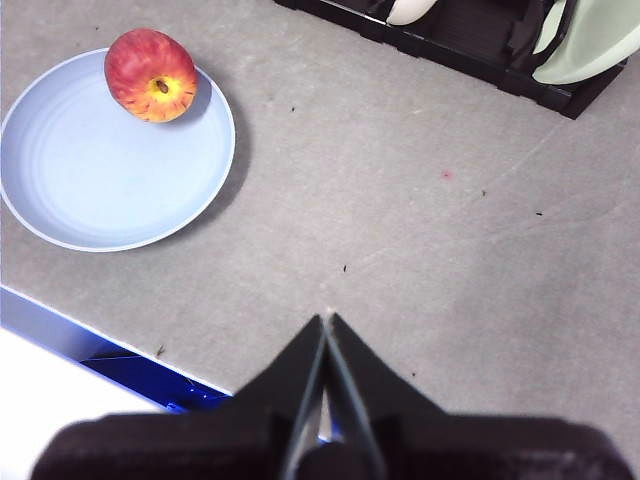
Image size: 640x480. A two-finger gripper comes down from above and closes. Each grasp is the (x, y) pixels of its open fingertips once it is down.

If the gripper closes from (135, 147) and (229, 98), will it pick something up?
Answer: No

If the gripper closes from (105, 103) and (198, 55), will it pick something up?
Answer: Yes

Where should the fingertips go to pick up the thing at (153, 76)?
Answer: [[99, 95], [197, 52]]

